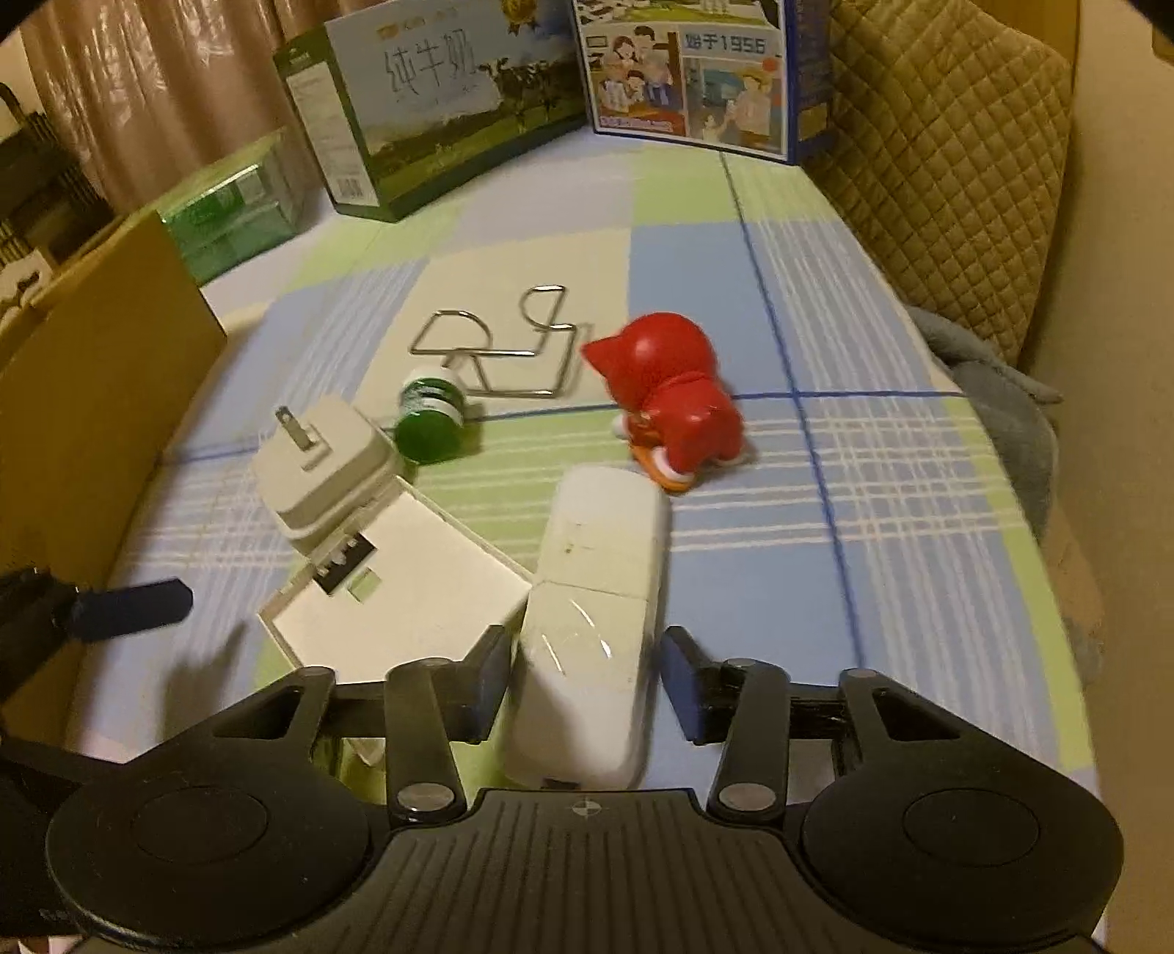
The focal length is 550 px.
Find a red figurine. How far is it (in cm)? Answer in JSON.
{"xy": [679, 422], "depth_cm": 19.3}
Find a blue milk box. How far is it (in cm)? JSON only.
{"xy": [719, 74], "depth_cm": 35.4}
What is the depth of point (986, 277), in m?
0.517
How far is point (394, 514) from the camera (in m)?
0.226
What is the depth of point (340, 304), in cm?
34.7
